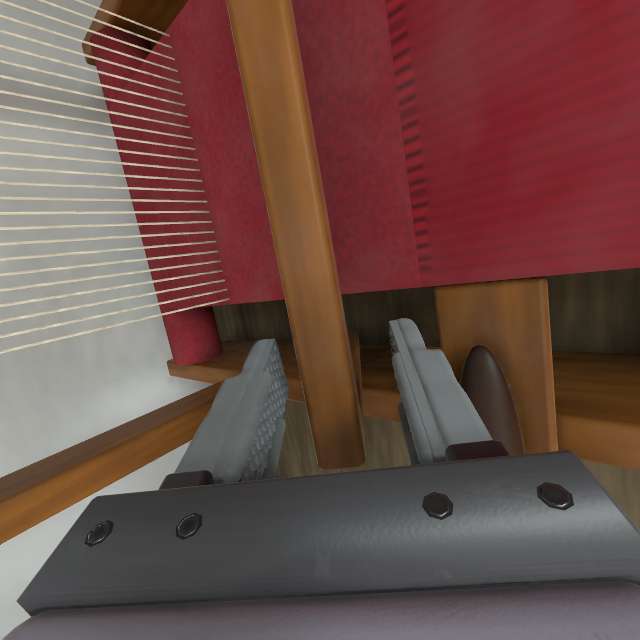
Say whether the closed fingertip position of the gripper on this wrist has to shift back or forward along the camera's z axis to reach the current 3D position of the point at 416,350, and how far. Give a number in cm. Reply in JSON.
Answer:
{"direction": "back", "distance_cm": 3.7}

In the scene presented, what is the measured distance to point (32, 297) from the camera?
1.280 feet

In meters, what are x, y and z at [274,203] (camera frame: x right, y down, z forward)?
(-0.016, -0.040, 0.116)

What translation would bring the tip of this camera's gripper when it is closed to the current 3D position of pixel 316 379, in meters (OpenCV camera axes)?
(-0.009, 0.006, -0.026)

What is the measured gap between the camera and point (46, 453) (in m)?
0.397

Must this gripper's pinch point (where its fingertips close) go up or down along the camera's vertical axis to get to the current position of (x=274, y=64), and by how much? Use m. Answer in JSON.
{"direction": "up", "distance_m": 0.099}

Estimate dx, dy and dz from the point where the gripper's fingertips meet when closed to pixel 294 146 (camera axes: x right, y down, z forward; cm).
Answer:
(-1.6, -7.5, -4.1)

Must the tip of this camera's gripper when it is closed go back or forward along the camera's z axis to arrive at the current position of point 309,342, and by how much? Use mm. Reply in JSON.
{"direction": "back", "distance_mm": 28}

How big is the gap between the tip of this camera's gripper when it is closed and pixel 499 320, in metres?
0.079

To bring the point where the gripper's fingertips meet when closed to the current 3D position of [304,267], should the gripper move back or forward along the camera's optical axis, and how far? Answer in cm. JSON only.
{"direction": "back", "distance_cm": 3.3}

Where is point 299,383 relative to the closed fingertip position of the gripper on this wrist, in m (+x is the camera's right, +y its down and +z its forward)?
(-0.024, 0.036, 0.123)

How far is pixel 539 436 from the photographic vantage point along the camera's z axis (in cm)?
15.8

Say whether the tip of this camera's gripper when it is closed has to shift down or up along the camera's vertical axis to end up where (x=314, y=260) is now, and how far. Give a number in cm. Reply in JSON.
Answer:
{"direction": "up", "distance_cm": 3.8}

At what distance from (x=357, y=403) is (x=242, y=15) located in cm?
13.9

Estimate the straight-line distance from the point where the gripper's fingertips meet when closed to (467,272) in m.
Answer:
0.075

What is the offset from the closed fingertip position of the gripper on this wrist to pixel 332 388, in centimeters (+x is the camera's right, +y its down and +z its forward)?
(-0.3, 0.9, -2.6)

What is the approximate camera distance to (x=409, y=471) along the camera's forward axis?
6.1cm

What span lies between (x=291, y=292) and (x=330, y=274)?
1.6cm

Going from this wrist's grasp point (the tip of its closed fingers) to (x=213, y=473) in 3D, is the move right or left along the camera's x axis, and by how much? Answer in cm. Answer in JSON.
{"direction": "left", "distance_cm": 3.4}
